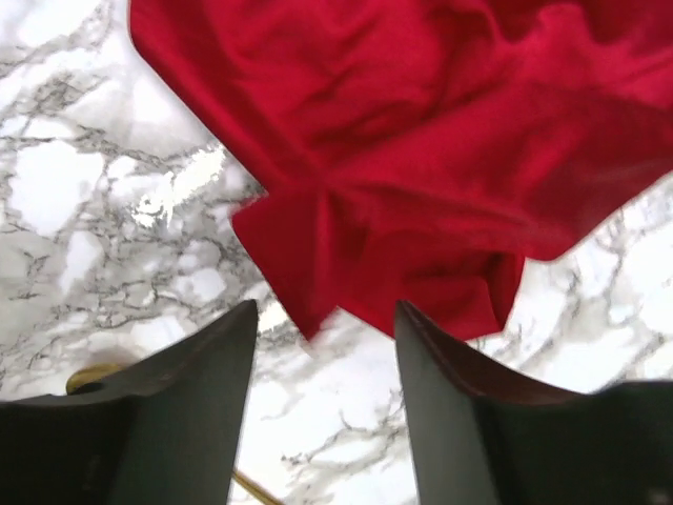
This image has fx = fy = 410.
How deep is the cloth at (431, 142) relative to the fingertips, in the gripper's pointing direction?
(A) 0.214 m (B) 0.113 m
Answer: (B) 0.113 m
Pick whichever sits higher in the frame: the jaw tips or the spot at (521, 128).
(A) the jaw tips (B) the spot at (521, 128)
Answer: (B) the spot at (521, 128)
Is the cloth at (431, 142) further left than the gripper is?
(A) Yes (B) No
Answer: (B) No
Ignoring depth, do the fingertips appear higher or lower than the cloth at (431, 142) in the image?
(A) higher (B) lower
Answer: (B) lower
